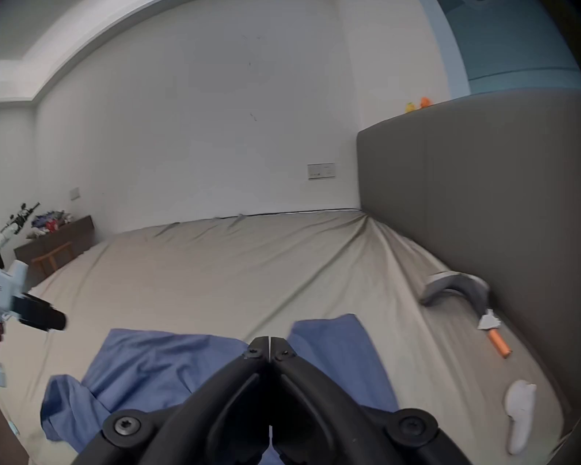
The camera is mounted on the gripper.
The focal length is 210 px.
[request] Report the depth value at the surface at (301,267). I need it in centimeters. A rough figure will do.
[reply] about 64 cm
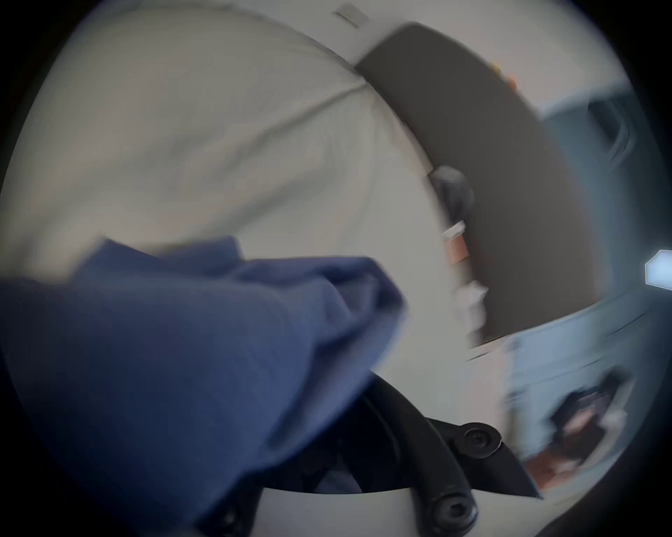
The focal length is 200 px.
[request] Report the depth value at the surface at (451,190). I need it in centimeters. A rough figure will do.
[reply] about 39 cm
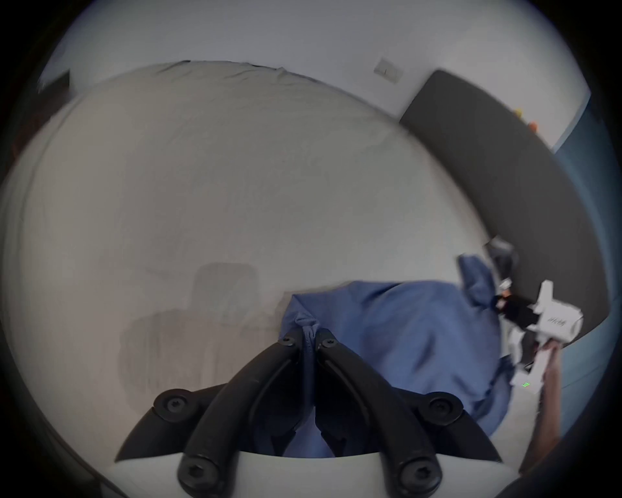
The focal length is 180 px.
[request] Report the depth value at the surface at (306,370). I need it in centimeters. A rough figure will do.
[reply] about 8 cm
